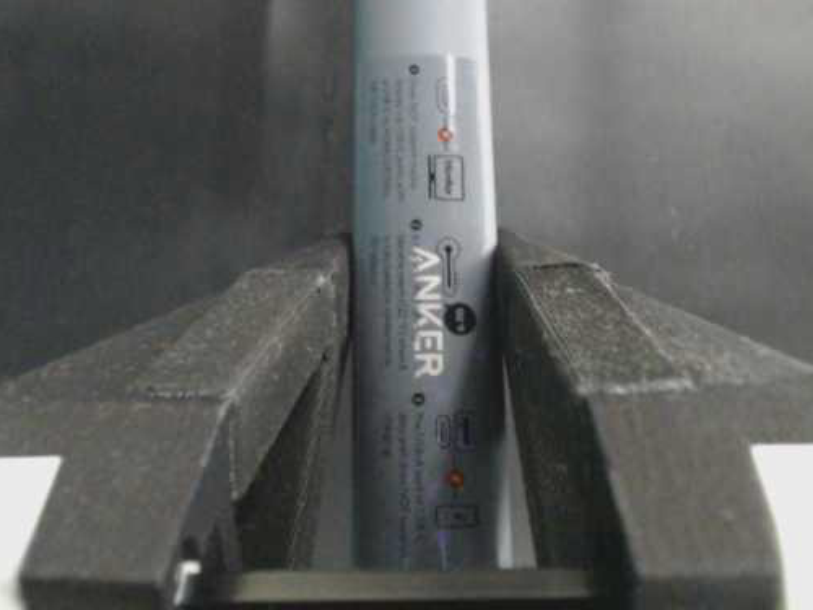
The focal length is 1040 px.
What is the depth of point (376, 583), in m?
0.08
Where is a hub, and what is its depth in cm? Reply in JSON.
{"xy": [426, 252], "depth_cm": 15.0}
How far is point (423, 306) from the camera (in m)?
0.15
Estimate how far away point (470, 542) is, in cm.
14.5
